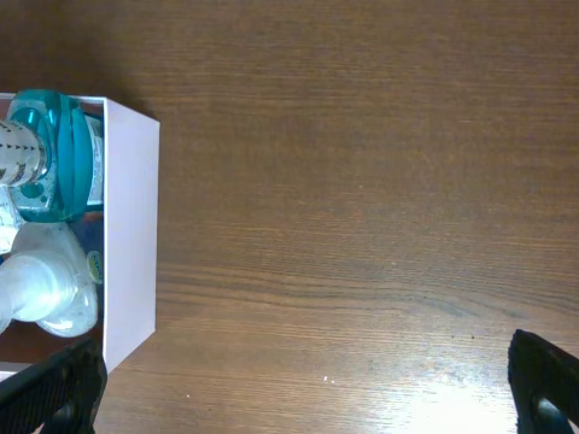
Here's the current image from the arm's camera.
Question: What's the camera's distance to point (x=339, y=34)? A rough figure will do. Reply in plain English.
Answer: In this image, the depth of point (x=339, y=34) is roughly 33 centimetres.

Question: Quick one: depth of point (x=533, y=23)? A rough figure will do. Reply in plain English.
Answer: In camera coordinates, point (x=533, y=23) has a depth of 33 centimetres.

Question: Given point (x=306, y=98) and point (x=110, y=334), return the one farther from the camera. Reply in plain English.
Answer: Given point (x=306, y=98) and point (x=110, y=334), the farther one from the lens is point (x=306, y=98).

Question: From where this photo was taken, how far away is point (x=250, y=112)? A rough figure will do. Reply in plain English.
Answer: Along the camera's viewing axis, point (x=250, y=112) is 34 centimetres out.

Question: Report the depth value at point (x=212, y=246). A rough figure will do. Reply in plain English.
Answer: The scene depth at point (x=212, y=246) is 35 centimetres.

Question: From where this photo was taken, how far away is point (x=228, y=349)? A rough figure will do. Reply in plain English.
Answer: The scene depth at point (x=228, y=349) is 36 centimetres.

